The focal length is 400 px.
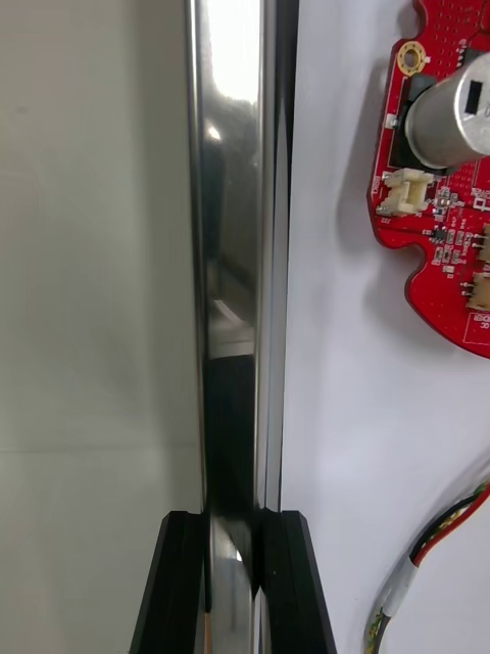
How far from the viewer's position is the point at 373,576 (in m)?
0.198

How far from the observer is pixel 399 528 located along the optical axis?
7.48 inches

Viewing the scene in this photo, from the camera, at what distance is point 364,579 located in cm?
19.8

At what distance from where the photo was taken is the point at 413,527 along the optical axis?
0.625 feet
